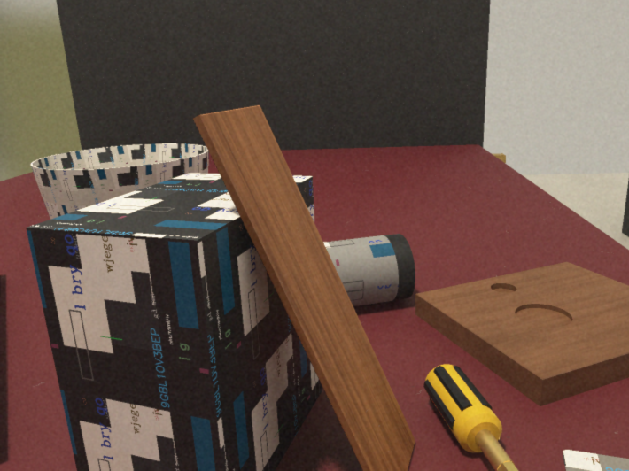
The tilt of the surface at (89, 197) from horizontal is 82 deg.
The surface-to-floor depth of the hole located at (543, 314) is 0.4 centimeters.
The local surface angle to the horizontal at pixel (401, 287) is 74 deg.
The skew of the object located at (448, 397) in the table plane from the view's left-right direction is 81 deg.
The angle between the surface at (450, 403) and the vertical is 37 deg.
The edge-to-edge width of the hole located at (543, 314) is 3.9 centimeters.
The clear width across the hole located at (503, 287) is 2.0 centimeters.
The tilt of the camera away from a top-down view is 73 deg.
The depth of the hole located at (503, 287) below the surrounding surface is 0.5 centimeters.
